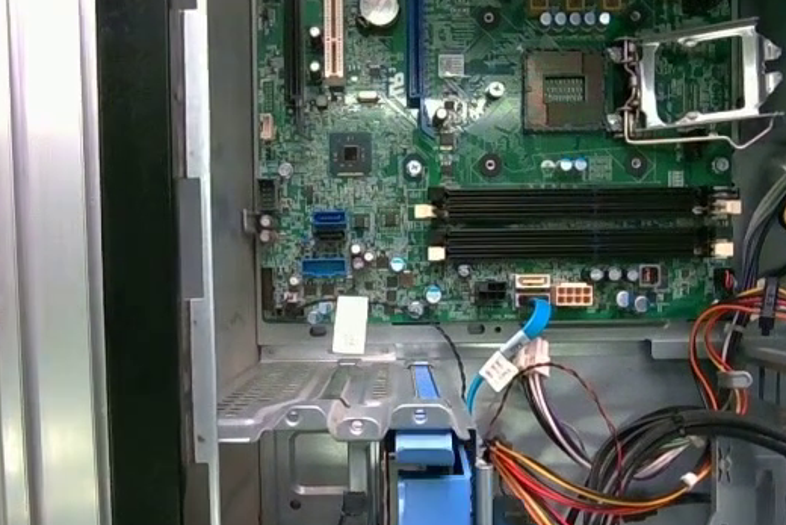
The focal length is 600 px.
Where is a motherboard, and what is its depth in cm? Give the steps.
Pixel: (457, 174)
Edge pixels: (257, 121), (690, 121)
Span in pixels = 690 - 257 = 433 px
Real span ≈ 21.7 cm
Depth = focal length · real span / span in pixels = 600 · 21.7 / 433 = 30.1 cm
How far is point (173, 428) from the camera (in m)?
0.156
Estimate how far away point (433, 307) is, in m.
0.312
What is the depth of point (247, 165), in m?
0.300
